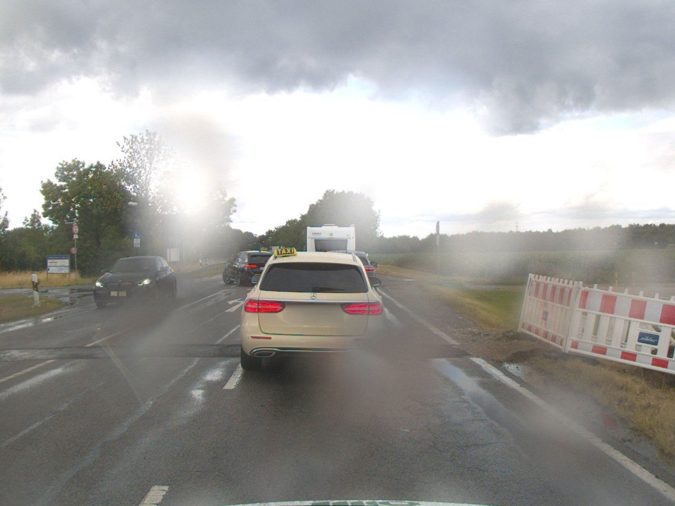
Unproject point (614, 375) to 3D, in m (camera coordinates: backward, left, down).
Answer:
(-8.28, -3.35, 1.42)

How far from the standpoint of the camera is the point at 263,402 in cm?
752

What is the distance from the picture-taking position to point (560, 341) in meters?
10.1

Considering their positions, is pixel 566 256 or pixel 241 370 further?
pixel 566 256

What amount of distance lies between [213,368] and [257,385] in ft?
4.38

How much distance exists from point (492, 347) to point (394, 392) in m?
3.84

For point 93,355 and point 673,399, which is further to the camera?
point 93,355

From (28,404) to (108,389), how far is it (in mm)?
885

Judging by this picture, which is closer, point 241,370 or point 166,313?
point 241,370

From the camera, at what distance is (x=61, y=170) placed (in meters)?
79.4

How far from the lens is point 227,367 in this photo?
9020 mm

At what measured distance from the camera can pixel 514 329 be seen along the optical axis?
45.1 feet

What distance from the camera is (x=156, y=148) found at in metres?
61.9

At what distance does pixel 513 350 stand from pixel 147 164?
53854 mm

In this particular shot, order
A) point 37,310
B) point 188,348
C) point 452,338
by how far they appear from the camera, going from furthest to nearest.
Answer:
point 37,310 → point 452,338 → point 188,348

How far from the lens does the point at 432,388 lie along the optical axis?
25.1ft

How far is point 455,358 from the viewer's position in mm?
9797

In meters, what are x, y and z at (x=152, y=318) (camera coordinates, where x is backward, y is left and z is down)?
(-16.08, 4.39, 1.47)

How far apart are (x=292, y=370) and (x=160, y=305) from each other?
1373 cm

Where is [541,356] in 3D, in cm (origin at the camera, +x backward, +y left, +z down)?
(-986, -294, 141)

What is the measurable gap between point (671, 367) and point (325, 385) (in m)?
4.66

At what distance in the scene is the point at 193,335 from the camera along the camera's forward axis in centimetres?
1239

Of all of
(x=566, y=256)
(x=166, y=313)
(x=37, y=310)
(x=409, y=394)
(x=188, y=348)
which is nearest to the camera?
(x=409, y=394)
